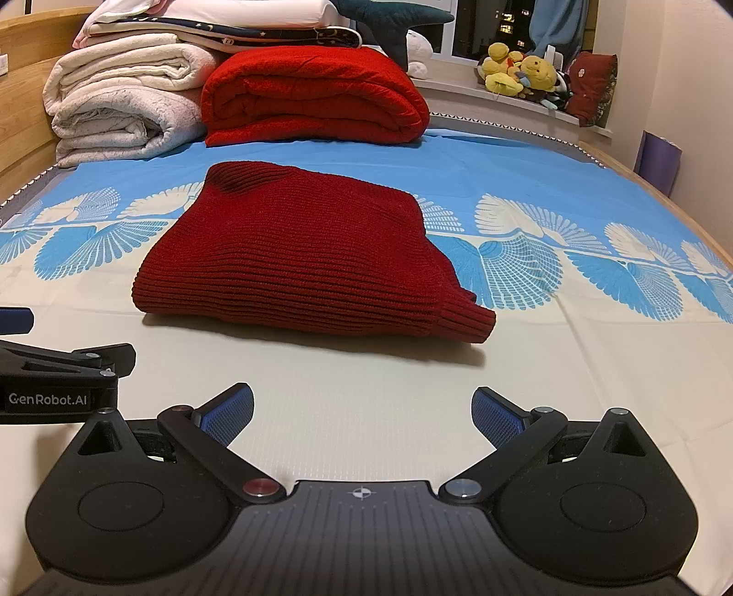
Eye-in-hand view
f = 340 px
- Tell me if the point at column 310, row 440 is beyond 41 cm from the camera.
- no
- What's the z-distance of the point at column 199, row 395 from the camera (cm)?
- 26.0 cm
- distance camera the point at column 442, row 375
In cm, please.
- 29.5 cm
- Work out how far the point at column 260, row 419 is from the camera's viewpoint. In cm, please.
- 25.1 cm
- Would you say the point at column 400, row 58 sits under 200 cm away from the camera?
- yes
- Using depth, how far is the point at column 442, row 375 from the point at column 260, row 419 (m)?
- 0.160 m
